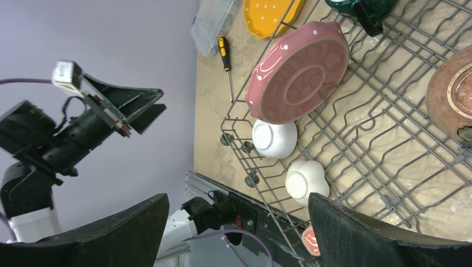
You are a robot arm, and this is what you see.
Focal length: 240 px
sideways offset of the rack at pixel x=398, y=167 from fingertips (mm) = right by 256
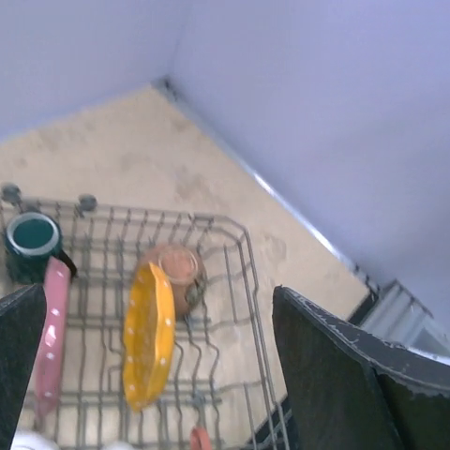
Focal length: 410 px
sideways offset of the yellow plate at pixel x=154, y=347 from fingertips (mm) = left by 20
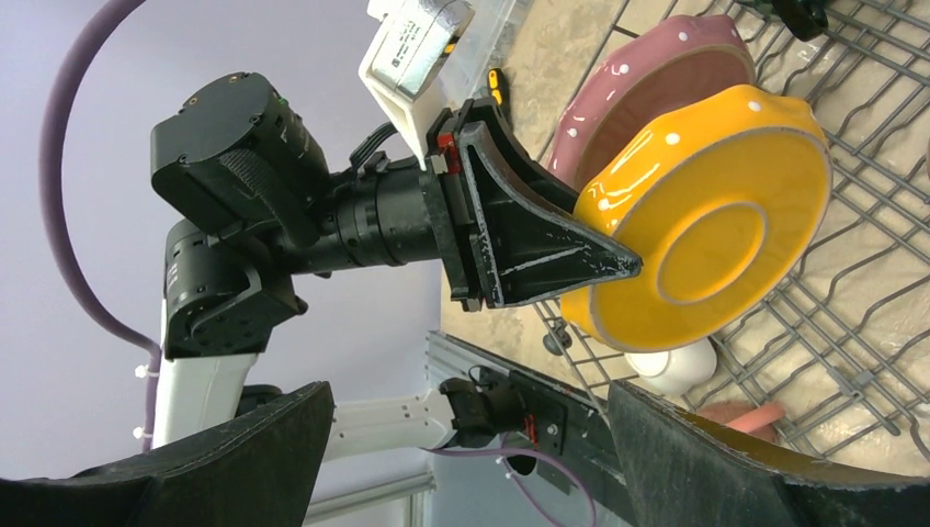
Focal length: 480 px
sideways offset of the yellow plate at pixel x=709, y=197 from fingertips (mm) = right by 136
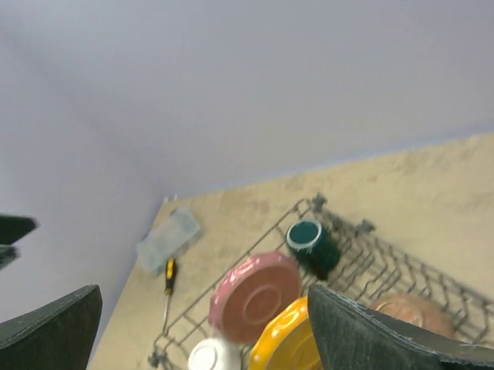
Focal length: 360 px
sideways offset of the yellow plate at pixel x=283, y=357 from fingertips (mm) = right by 113
